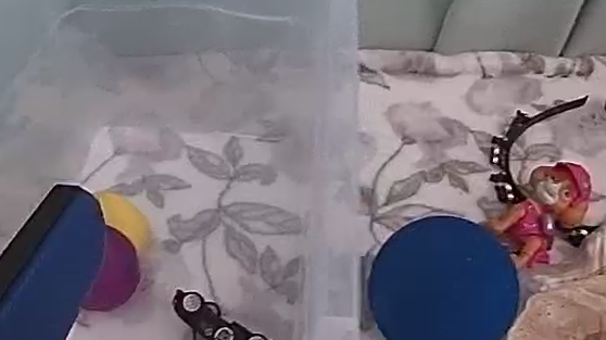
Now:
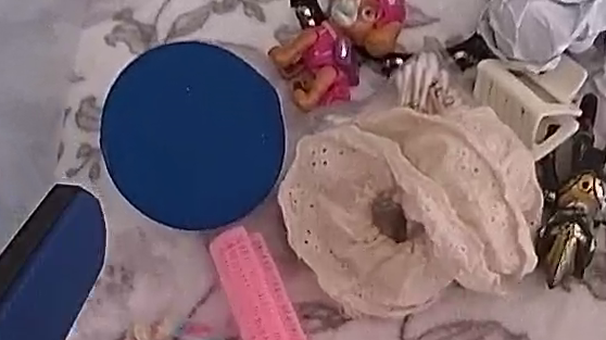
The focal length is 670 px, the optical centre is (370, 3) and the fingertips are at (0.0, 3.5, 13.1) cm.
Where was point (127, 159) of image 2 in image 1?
[384, 305]
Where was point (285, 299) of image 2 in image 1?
out of view
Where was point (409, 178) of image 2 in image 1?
out of view
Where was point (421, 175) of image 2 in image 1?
out of view
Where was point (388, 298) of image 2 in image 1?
out of view
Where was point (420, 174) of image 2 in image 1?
out of view
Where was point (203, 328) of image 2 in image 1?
out of view
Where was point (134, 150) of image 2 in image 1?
[390, 298]
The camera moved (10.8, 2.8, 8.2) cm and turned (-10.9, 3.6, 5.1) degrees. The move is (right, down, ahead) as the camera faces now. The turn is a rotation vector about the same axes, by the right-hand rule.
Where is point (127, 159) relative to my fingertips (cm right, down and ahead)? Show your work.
In image 1: (384, 305)
Lens distortion: too large to triangulate
Estimated depth ≈ 26.5 cm
Right of the camera ≈ -10.3 cm
Down from the camera ≈ 6.6 cm
Offset = (right, down, depth) - fingertips = (-10.3, 6.6, 26.5) - (0.0, 3.5, 13.1) = (-10.3, 3.1, 13.4) cm
Between the fingers? no
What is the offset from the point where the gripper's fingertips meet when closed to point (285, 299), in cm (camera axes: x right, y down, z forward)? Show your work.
In image 1: out of view, so can't triangulate
Estimated depth ≈ 26.0 cm
Right of the camera ≈ -3.6 cm
Down from the camera ≈ 12.4 cm
Offset = (right, down, depth) - fingertips = (-3.6, 12.4, 26.0) - (0.0, 3.5, 13.1) = (-3.6, 8.9, 12.9) cm
Between the fingers? no
